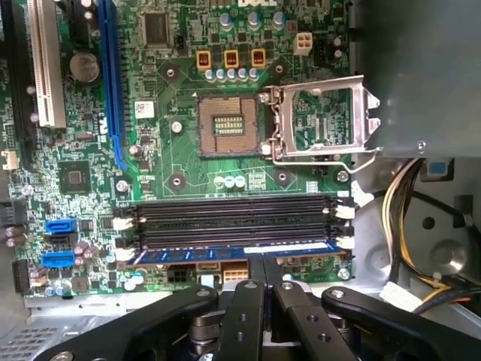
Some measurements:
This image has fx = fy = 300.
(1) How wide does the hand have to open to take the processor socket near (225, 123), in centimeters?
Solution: approximately 3.9 centimeters
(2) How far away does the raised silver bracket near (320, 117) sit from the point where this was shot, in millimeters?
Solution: approximately 209 millimeters
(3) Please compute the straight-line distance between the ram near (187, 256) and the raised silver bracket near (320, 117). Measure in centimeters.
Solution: approximately 13.2 centimeters
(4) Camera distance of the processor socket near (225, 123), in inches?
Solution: approximately 8.2 inches
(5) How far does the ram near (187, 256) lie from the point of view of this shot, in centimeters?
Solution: approximately 19.4 centimeters
